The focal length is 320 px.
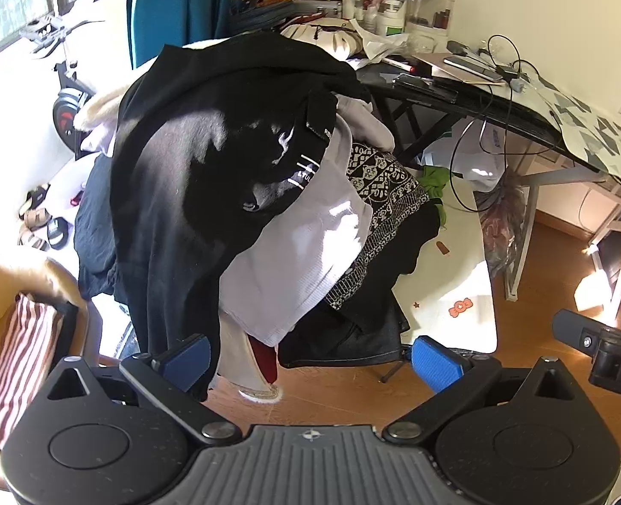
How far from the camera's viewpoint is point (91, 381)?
6.6 cm

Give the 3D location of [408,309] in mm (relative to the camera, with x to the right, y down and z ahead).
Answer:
(182, 105, 566)

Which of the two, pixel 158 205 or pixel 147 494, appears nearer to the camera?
pixel 147 494

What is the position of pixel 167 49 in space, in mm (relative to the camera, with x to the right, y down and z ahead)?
(-199, -284, 347)

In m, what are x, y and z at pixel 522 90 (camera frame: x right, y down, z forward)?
(0.595, -0.462, 0.667)

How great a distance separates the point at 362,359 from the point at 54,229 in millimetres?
1536

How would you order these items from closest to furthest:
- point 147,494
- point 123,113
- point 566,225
point 147,494
point 123,113
point 566,225

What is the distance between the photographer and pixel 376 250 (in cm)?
53.2

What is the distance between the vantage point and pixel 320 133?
1.376 feet

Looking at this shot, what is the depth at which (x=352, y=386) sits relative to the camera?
0.927 m

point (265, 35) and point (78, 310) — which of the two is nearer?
point (265, 35)

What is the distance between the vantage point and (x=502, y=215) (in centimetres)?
105.2

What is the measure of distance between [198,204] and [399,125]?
1064 millimetres

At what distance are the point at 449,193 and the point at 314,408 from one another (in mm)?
717

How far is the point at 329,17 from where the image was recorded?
0.741 meters

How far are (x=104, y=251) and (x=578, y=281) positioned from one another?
6.219 ft

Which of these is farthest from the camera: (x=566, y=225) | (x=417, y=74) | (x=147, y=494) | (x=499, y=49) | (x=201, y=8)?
(x=566, y=225)

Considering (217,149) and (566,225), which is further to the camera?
(566,225)

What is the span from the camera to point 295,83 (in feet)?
1.389

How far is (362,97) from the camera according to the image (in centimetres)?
54.2

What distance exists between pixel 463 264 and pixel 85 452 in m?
0.698

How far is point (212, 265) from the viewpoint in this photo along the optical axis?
0.388 m

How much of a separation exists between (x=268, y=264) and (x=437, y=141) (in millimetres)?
851
